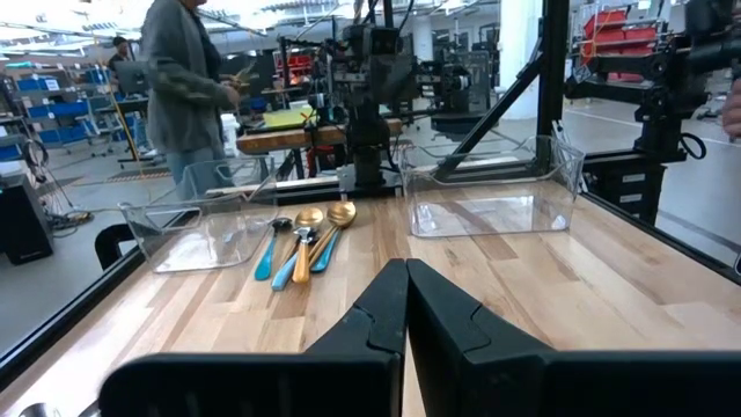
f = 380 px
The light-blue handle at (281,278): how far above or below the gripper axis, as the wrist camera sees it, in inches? 7.5 inches down
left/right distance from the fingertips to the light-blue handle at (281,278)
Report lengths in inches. 5.1 inches to the left
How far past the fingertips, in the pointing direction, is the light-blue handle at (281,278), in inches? about 12.8 inches
